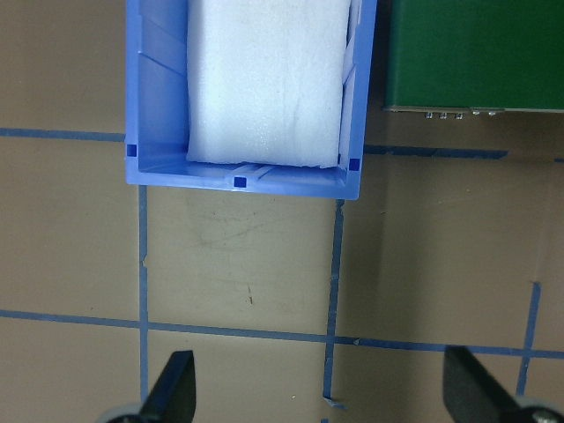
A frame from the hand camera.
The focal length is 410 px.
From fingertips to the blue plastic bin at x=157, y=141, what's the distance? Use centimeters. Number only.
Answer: 28.8
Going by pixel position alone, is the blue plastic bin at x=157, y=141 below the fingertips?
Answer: no
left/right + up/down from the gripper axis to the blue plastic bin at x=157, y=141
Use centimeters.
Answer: left: 13.4 and up: 9.9
